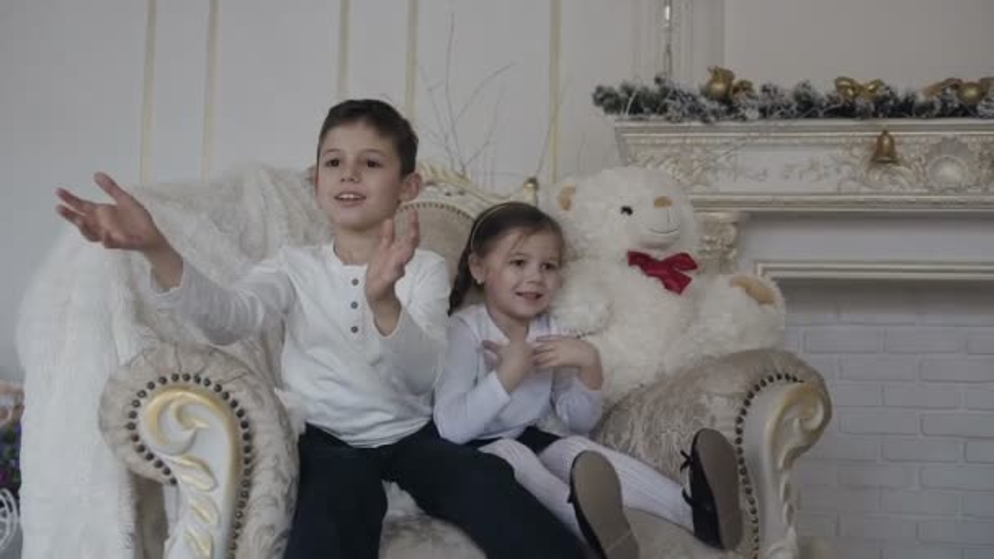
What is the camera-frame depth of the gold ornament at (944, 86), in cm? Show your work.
Edge pixels: (922, 91), (962, 81)
Physical span parallel to the image plane ≈ 10.3 cm
Span in the image = √((962 − 922)² + (91 − 81)²) = 41 px
Focal length ≈ 980 px
Distance from the camera = focal length × physical span ÷ span in the image = 980 × 10.3 ÷ 41 = 246.2 cm
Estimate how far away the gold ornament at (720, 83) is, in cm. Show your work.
Edge pixels: (724, 67), (714, 99)
Physical span parallel to the image plane ≈ 8.4 cm
Span in the image = √((724 − 714)² + (99 − 67)²) = 34 px
Distance from the camera = focal length × physical span ÷ span in the image = 980 × 8.4 ÷ 34 = 242.1 cm
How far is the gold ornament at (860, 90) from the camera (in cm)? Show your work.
Edge pixels: (834, 85), (886, 89)
Physical span parallel to the image plane ≈ 12.9 cm
Span in the image = √((886 − 834)² + (89 − 85)²) = 52 px
Distance from the camera = focal length × physical span ÷ span in the image = 980 × 12.9 ÷ 52 = 243.1 cm
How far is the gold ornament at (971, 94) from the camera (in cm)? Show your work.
Edge pixels: (956, 90), (989, 90)
Physical span parallel to the image plane ≈ 7.8 cm
Span in the image = 989 − 956 = 33 px
Distance from the camera = focal length × physical span ÷ span in the image = 980 × 7.8 ÷ 33 = 231.6 cm
